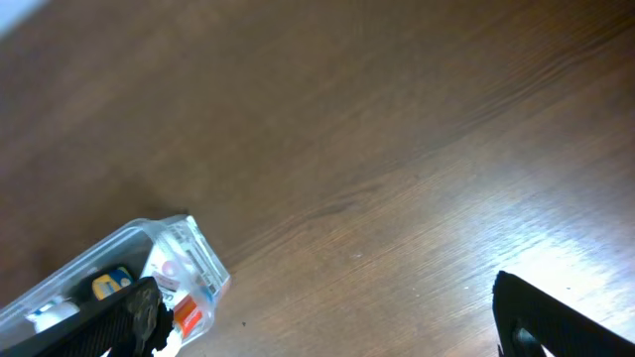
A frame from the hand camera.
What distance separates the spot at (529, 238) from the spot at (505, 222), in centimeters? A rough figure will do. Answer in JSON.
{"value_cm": 3}

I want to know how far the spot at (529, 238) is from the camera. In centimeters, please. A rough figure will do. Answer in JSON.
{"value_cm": 37}

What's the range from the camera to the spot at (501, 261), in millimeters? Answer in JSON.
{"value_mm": 380}

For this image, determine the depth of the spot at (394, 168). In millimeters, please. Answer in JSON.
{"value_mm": 380}

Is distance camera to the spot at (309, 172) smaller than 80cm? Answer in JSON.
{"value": true}

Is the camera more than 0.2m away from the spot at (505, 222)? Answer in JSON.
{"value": true}

